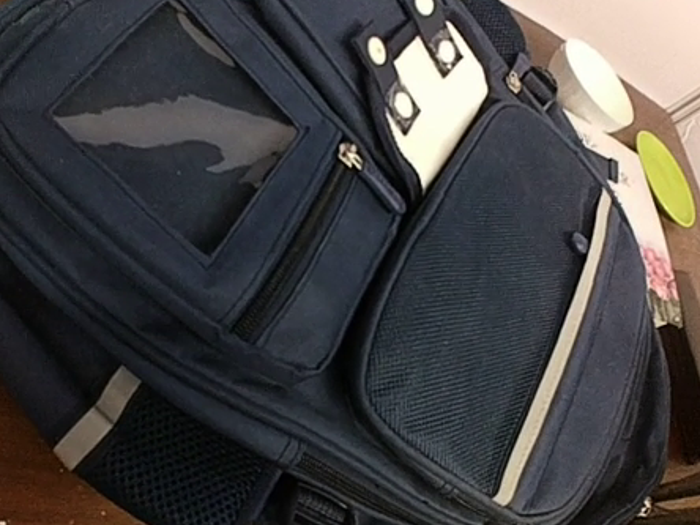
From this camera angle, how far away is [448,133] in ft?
0.955

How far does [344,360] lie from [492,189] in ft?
0.421

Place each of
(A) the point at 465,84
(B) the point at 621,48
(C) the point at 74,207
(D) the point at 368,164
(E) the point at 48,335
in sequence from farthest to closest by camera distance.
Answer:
(B) the point at 621,48
(A) the point at 465,84
(D) the point at 368,164
(E) the point at 48,335
(C) the point at 74,207

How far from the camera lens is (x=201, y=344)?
0.186 metres

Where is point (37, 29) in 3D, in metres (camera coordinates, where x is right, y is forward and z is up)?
(-0.111, 0.153, 0.082)

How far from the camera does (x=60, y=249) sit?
0.525 feet

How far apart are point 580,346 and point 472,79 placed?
0.171 m

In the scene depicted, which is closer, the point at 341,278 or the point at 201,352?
the point at 201,352

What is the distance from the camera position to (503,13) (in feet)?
1.182

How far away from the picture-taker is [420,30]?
0.274m

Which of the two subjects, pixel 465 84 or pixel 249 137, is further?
pixel 465 84

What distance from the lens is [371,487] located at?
0.685 ft

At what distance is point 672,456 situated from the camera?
17.84 inches

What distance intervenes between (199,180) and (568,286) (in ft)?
0.692

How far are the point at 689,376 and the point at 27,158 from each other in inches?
23.09

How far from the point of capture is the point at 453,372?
0.230 m

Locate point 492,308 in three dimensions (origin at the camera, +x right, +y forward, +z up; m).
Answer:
(0.070, 0.255, -0.023)

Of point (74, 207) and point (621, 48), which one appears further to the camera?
point (621, 48)

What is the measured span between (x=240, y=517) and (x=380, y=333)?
0.094m

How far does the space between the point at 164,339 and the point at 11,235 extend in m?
0.065

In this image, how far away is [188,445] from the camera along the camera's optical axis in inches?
7.45

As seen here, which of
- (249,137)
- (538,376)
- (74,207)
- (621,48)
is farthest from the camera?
(621,48)

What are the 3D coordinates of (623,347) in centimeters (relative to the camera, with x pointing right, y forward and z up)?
(16.4, 28.6, -5.1)
